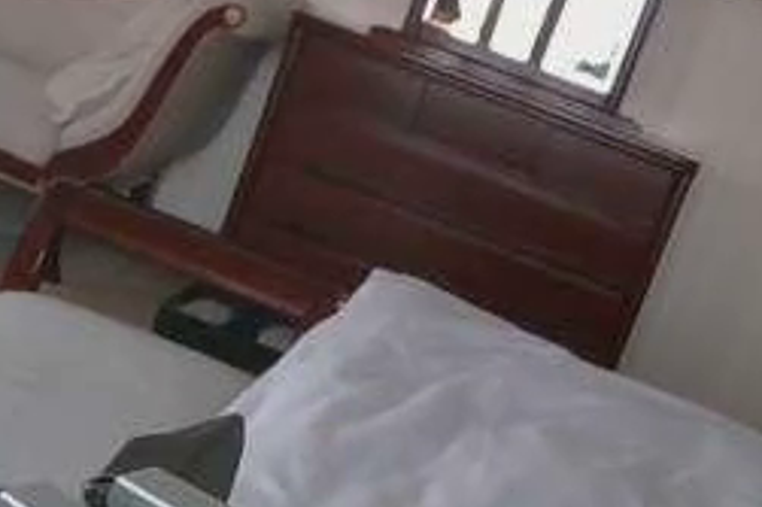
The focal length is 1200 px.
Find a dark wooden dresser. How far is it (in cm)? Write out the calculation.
Pixel: (411, 162)
Endpoints: (264, 120), (654, 266)
Size in the image = √((654 − 264)² + (266 − 120)²) = 416 px
True size ≈ 112.7 cm
Distance from the camera = focal length × true size / size in the image = 1200 × 112.7 / 416 = 325.1 cm
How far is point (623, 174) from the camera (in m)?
3.212
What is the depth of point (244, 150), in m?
3.652
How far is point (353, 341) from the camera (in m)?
1.461
